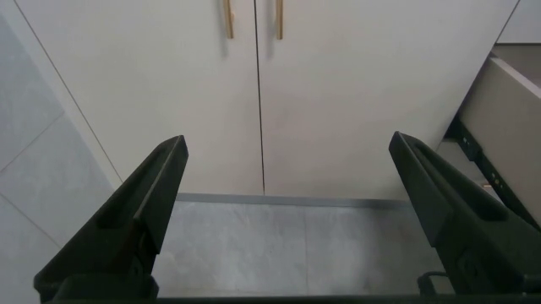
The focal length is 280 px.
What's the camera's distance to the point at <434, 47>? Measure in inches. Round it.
18 inches
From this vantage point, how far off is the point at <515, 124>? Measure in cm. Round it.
44 centimeters
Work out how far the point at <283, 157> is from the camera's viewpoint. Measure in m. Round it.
0.65 meters
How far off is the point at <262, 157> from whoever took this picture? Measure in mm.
647 millimeters
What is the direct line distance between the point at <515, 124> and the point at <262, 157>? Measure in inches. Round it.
19 inches
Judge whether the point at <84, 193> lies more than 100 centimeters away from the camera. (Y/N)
N
